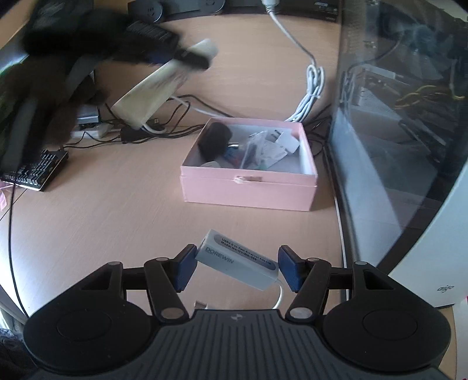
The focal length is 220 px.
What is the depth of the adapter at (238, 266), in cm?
14.2
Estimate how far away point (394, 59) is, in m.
0.153
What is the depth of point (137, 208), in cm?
33.9
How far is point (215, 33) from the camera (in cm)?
39.1
